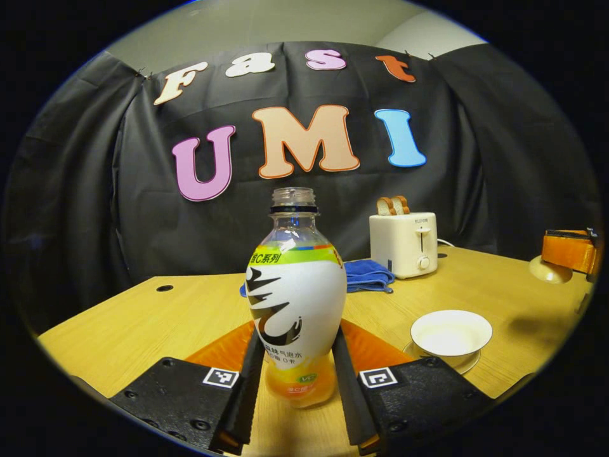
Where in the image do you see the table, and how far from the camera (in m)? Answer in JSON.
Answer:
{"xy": [148, 323], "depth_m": 0.252}

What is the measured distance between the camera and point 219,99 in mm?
608

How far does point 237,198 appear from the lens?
25.31 inches

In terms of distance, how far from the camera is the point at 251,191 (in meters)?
0.65

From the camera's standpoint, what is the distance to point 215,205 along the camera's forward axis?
2.090 ft

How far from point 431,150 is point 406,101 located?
0.30 m

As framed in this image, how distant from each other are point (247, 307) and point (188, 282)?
0.29 metres

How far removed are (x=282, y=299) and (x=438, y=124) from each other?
0.98 m

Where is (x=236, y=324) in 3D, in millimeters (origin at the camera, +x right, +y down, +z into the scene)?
(-109, 178, 283)

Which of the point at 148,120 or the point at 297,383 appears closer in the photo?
the point at 297,383

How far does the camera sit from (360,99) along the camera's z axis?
0.67 m

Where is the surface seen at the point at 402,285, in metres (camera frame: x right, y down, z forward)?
(0.208, 0.135, 0.379)

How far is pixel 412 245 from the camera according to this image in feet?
1.31

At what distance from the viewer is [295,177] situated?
651 mm

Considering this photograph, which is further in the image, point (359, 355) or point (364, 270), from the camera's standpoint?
point (364, 270)

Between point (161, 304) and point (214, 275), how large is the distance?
0.24 metres

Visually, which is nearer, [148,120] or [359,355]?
[359,355]

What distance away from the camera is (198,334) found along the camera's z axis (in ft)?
0.80

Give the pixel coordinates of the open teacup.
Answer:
[451,332]
